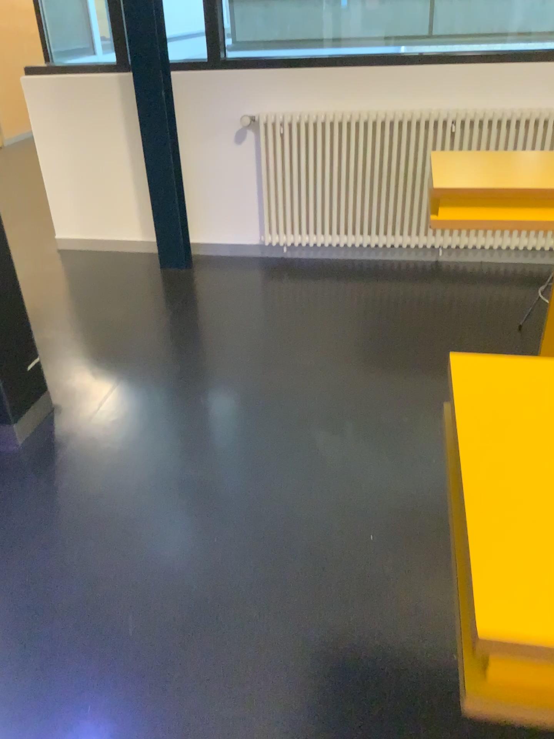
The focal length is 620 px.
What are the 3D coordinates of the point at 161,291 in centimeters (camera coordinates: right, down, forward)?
(-65, -40, 350)

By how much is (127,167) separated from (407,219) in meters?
1.72

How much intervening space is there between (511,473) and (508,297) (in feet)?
8.87

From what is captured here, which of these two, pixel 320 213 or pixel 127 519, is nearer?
pixel 127 519

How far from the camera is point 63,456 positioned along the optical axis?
7.31 feet

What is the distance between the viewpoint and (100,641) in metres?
1.56

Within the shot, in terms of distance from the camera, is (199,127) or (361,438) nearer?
(361,438)

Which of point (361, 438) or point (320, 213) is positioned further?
point (320, 213)

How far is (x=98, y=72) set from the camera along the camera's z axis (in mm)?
3562

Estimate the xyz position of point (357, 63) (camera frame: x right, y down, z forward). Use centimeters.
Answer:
(44, -159, 329)

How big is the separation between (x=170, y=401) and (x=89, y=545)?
78 centimetres

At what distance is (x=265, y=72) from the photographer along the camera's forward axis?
3.38 meters

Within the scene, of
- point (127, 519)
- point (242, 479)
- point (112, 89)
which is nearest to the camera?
point (127, 519)

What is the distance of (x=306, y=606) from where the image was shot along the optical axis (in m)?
1.62

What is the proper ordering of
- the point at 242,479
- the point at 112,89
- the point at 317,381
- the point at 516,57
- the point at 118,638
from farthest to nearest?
1. the point at 112,89
2. the point at 516,57
3. the point at 317,381
4. the point at 242,479
5. the point at 118,638

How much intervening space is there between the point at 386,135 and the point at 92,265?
1942 mm

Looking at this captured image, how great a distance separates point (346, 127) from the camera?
134 inches

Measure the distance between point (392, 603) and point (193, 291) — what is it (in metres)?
2.28

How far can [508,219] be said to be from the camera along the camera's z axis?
175 centimetres

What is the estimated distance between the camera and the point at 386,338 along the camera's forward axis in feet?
9.55

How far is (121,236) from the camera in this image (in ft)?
13.3

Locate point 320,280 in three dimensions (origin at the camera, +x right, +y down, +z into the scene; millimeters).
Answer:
(259, -474, 3590)

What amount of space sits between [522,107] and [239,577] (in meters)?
2.78
